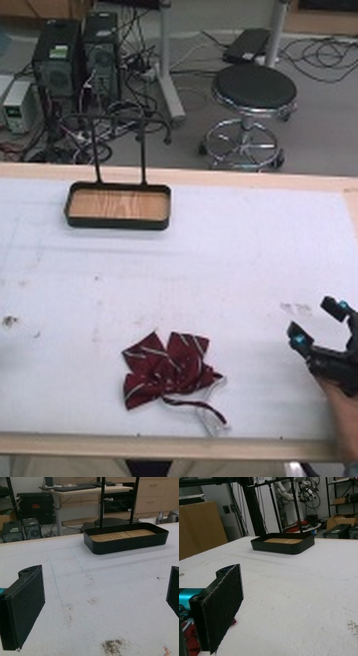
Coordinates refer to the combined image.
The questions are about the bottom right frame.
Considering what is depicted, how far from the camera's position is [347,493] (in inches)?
117.20

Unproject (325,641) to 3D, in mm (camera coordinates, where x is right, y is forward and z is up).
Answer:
(59, 162, -78)

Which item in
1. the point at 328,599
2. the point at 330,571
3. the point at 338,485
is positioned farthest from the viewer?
the point at 338,485

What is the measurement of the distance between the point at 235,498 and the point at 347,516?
1.986m

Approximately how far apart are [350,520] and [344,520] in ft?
0.328

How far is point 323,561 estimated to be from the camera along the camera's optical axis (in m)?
0.340

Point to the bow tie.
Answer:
[188, 641]

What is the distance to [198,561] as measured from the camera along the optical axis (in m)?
0.573

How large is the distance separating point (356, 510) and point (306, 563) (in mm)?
3206

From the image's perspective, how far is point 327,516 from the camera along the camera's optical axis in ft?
10.949

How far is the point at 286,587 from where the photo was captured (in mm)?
280

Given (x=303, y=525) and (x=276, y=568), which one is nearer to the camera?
(x=276, y=568)

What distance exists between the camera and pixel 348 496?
2845mm

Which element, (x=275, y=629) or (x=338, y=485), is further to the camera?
(x=338, y=485)

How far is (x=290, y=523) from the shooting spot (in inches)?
128.02

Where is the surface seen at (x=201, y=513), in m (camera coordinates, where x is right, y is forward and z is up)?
(-0.610, 1.590, 0.495)

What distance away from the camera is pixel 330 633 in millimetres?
169

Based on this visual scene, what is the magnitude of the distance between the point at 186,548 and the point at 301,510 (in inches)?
97.42
